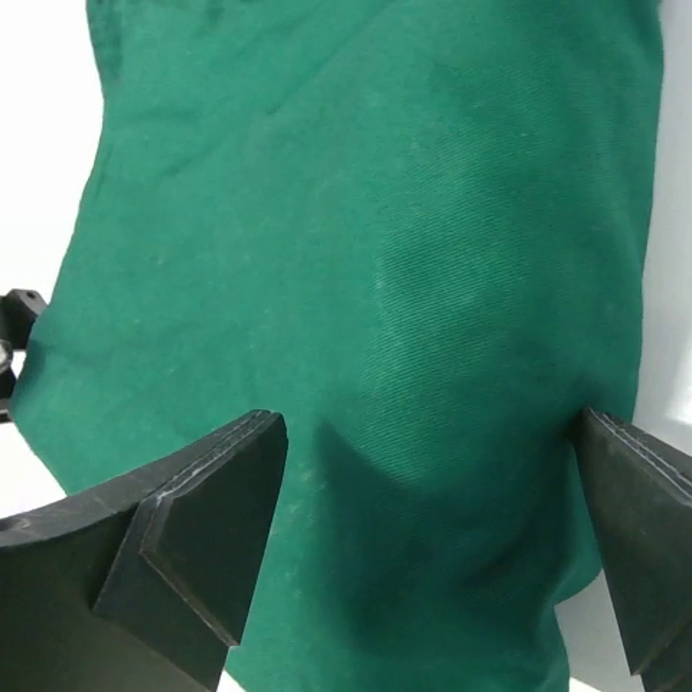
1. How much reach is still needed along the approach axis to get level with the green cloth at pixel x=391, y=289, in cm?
Something like 1.0 cm.
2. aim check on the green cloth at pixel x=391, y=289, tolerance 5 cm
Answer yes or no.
Yes.
